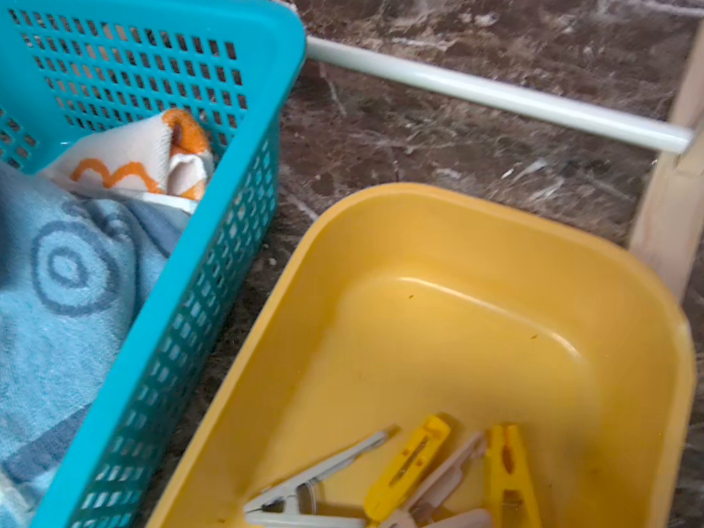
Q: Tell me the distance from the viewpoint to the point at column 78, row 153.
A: The depth is 10.7 inches.
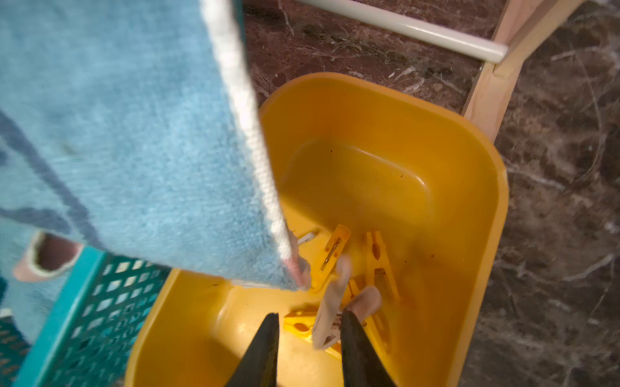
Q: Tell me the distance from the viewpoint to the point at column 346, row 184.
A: The depth is 7.5 inches.
